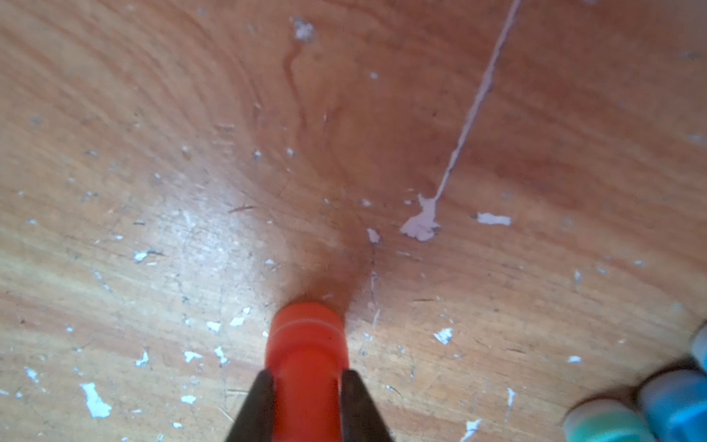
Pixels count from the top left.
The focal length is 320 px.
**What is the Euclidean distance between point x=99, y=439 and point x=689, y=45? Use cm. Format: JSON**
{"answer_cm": 22.7}

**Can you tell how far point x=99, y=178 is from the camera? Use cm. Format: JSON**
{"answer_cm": 7.9}

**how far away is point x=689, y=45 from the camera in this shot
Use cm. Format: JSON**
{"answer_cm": 8.5}

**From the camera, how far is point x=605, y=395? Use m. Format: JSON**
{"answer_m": 0.143}

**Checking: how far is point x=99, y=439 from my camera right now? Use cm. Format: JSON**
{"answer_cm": 12.7}

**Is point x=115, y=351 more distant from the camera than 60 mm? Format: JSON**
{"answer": true}

